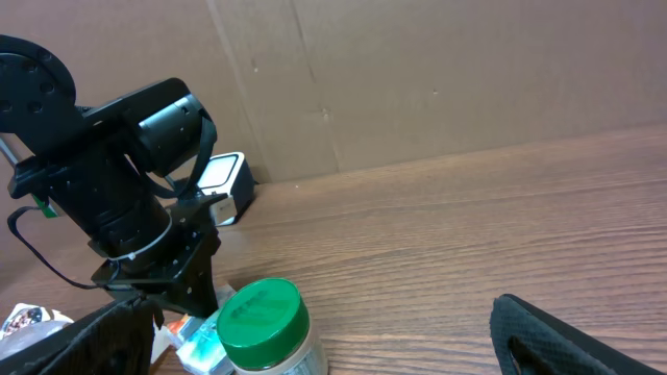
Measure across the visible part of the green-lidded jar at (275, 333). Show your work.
True span: about 6.0 cm
Edge pixels: (227, 353), (310, 320)
Span in the image = sqrt((310 - 227)^2 + (353 - 320)^2) = 89 px
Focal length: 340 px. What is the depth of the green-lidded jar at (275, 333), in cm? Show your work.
Depth = focal length * true span / span in the image = 340 * 6.0 / 89 = 22.9 cm
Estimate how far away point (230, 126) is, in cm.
67.2
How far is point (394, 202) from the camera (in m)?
0.509
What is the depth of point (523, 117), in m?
0.548
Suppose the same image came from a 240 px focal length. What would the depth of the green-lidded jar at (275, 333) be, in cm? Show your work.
Depth = focal length * true span / span in the image = 240 * 6.0 / 89 = 16.2 cm
